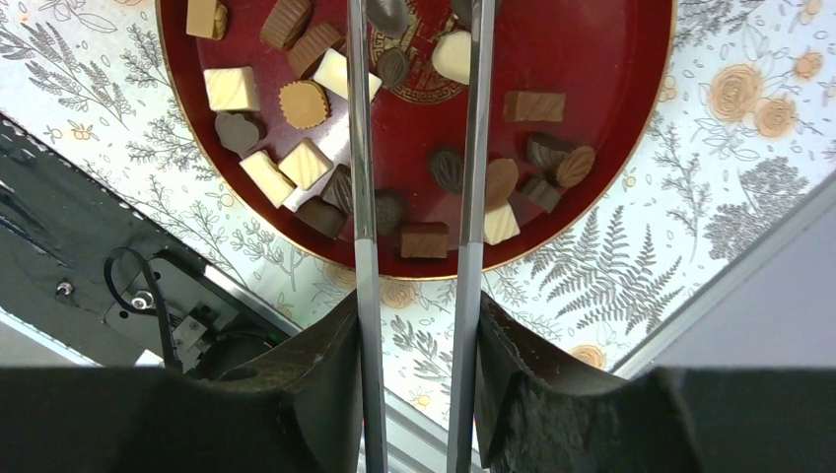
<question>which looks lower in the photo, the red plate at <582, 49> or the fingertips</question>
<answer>The fingertips.</answer>
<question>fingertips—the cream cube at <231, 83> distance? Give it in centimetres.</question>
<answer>18.9 cm.</answer>
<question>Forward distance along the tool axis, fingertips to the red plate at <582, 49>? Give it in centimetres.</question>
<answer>19.6 cm.</answer>
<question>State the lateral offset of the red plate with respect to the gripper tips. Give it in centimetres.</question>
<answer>Right by 10.7 cm.</answer>
